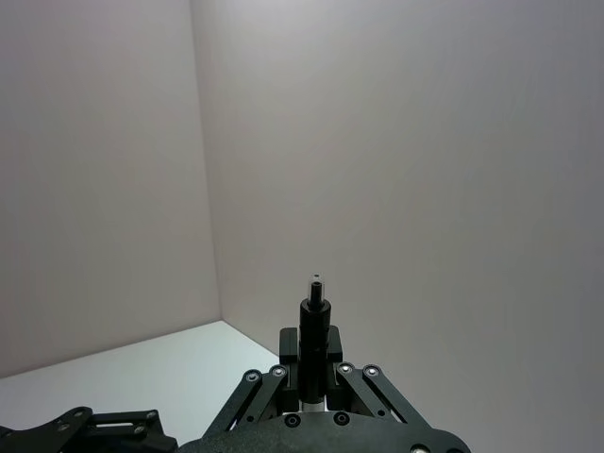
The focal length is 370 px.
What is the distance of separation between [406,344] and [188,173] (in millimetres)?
685

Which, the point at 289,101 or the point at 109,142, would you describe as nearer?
the point at 289,101

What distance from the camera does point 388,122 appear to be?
1.522 feet

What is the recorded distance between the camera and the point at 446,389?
45.0 cm

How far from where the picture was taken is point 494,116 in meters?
0.358

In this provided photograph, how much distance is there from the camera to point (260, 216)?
77.0cm

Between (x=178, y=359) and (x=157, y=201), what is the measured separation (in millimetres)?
375

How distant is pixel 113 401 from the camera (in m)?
0.652

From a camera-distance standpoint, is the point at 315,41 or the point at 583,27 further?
the point at 315,41

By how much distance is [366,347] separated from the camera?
0.560 metres

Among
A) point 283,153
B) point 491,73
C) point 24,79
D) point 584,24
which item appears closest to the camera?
point 584,24

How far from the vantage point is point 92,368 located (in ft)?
2.574

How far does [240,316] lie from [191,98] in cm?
56.2

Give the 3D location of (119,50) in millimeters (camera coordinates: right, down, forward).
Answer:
(-409, -401, 836)

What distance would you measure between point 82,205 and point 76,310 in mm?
238

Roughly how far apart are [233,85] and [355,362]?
59.5 cm

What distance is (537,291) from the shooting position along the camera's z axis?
1.139ft

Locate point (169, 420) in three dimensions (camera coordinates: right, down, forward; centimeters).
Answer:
(-20.6, 30.6, 58.4)

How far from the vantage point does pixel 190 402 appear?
628 millimetres

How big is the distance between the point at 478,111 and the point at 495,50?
0.056 metres

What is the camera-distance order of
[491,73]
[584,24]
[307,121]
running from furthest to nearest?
[307,121] → [491,73] → [584,24]

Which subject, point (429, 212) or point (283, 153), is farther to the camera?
point (283, 153)

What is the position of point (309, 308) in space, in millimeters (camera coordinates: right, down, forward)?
(3, 29, 135)
